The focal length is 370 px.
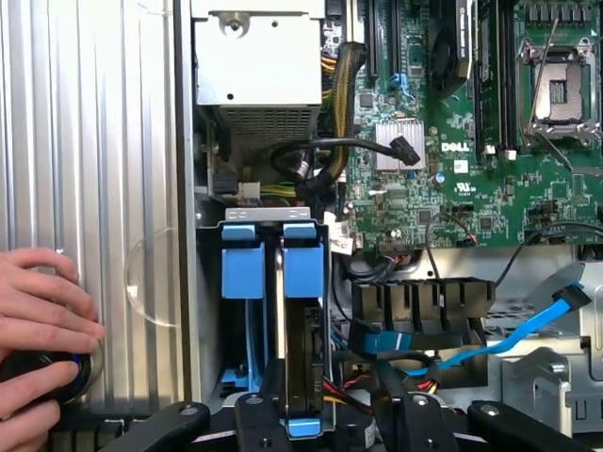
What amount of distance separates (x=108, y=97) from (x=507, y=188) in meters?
0.39

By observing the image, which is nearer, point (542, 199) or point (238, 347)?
point (238, 347)

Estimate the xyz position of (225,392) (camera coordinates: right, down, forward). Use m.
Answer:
(-0.048, 0.104, 0.237)

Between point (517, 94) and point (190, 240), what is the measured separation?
1.084 ft

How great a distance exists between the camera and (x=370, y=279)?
12.80 inches

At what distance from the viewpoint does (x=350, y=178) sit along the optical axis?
13.25 inches

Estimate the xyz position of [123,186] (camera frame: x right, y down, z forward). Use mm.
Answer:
(-168, -41, 350)

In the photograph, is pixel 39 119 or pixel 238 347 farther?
pixel 39 119

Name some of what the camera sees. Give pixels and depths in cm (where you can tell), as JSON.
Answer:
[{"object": "flat blue data cable", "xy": [528, 324]}, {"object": "grey sheet-metal drive cage", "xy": [274, 217], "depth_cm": 19.4}, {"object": "square silver CPU socket", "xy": [561, 90], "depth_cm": 34.9}, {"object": "black round knob", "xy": [89, 371], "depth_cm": 32.6}, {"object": "disk", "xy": [303, 357], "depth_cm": 20.1}, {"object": "green motherboard", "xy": [471, 180], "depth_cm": 34.4}]

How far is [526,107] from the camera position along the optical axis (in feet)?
1.13

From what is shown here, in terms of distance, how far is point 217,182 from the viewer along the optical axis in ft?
0.68

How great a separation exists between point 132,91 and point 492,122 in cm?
33.1

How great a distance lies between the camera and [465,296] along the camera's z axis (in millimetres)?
266

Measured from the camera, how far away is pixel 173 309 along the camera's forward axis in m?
0.35

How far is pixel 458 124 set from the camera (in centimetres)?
34.4

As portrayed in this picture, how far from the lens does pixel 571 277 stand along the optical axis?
273 mm

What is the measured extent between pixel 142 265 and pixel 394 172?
25.0 centimetres

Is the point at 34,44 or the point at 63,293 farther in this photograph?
the point at 34,44
